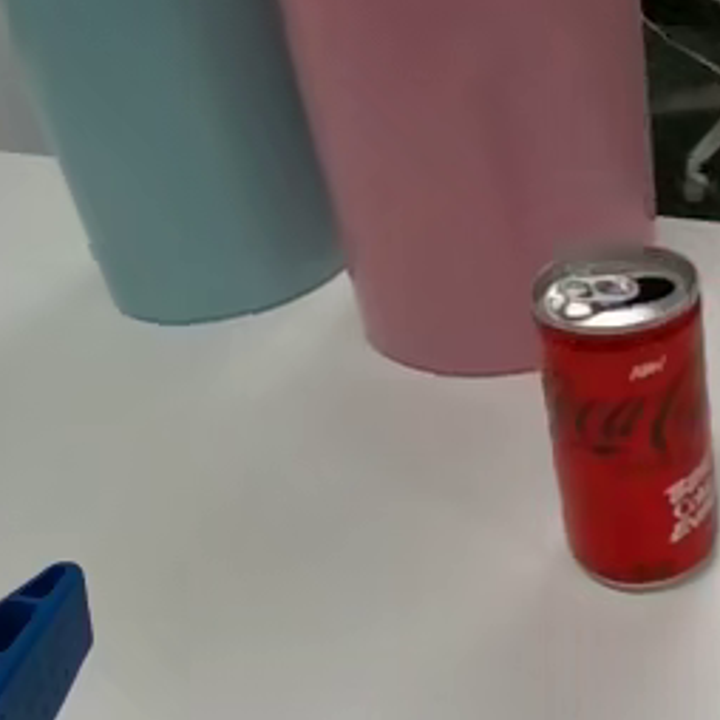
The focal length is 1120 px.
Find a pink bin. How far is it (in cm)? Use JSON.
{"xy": [457, 75], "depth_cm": 42.7}
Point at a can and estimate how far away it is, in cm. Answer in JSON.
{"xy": [625, 415], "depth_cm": 33.2}
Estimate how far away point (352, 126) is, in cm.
45.3
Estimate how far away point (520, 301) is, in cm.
47.6
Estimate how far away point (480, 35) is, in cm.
42.0
